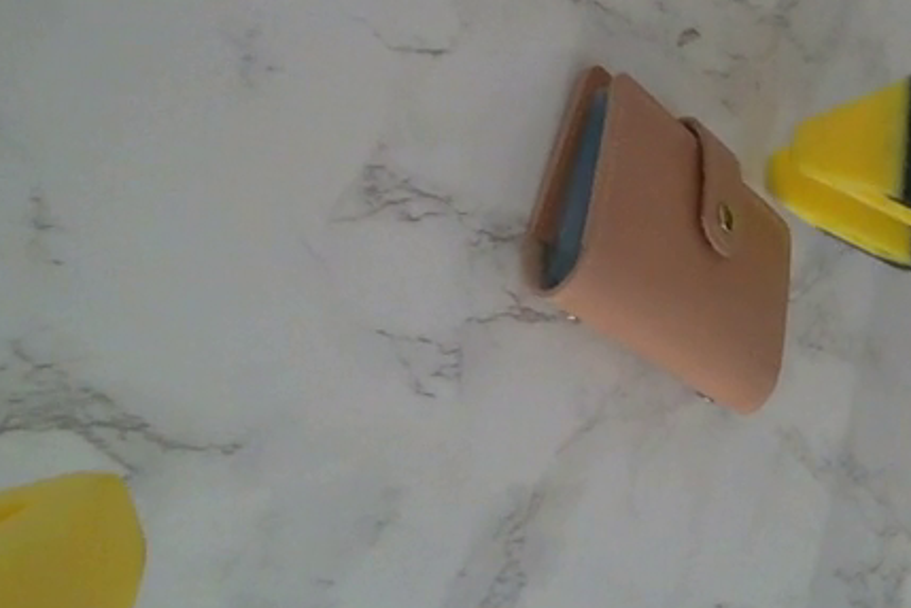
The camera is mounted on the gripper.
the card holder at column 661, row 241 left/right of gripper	right
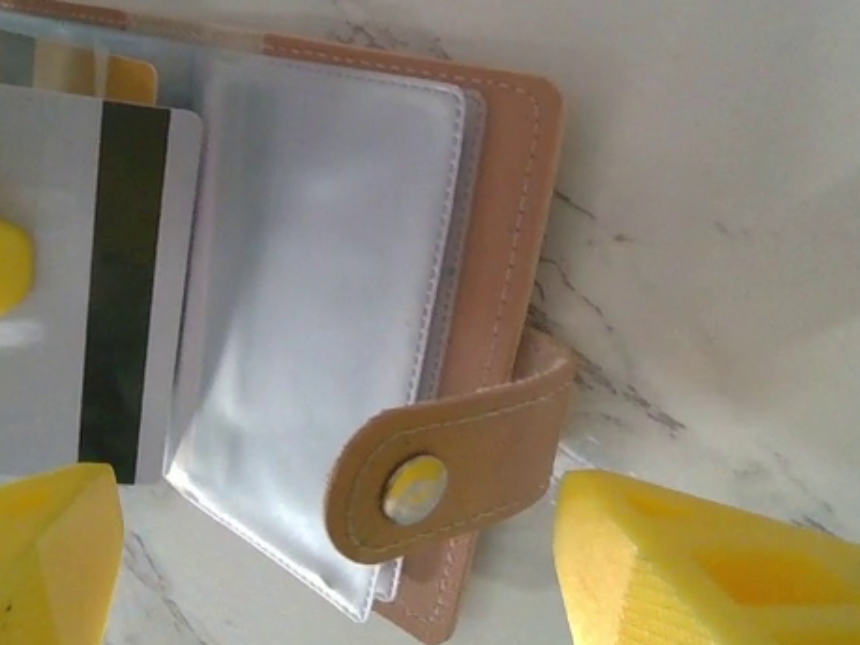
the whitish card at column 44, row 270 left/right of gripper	left
